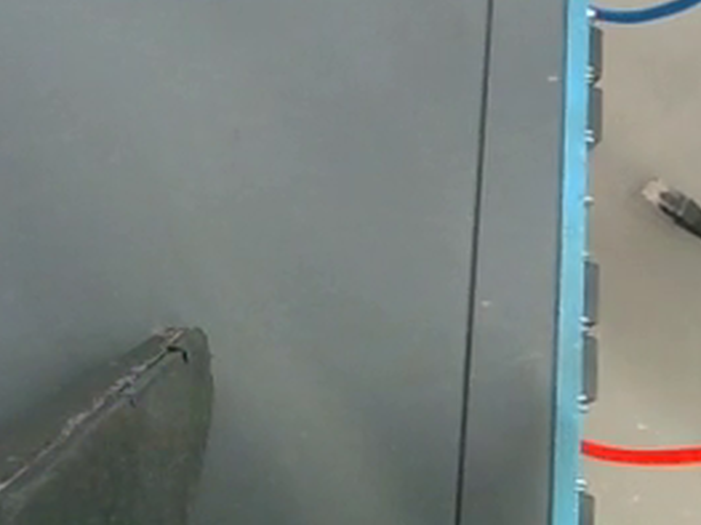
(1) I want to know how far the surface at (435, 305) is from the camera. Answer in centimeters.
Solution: 17.0 cm
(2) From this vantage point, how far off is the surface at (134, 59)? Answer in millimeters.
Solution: 170 mm
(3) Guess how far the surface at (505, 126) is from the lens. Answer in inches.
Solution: 7.2 in
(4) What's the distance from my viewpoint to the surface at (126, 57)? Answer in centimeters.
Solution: 17.0 cm
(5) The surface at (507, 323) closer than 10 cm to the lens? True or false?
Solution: false
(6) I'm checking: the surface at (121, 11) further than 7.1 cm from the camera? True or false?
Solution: true
